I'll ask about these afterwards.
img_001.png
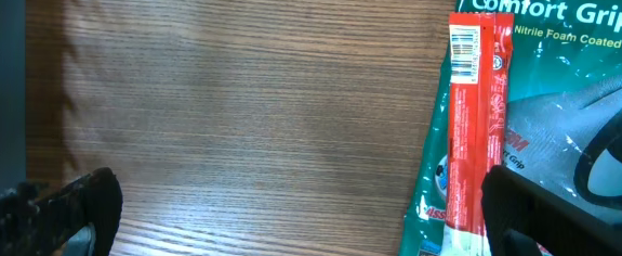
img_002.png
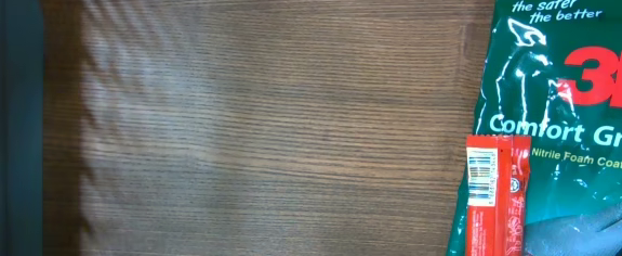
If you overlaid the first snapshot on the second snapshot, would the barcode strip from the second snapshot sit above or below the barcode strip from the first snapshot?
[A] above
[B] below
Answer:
[B]
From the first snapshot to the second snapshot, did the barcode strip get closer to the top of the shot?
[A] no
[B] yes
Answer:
[A]
